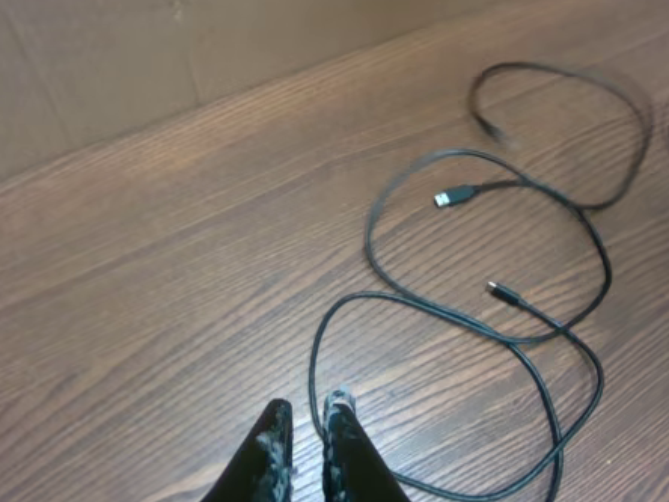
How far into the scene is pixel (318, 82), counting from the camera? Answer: 23.8 inches
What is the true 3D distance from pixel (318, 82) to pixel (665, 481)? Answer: 20.4 inches
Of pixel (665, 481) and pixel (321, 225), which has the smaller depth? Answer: pixel (665, 481)
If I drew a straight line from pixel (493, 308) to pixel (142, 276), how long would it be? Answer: 12.5 inches
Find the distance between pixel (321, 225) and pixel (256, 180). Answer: 3.6 inches
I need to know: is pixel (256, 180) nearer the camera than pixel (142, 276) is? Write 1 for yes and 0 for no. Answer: 0
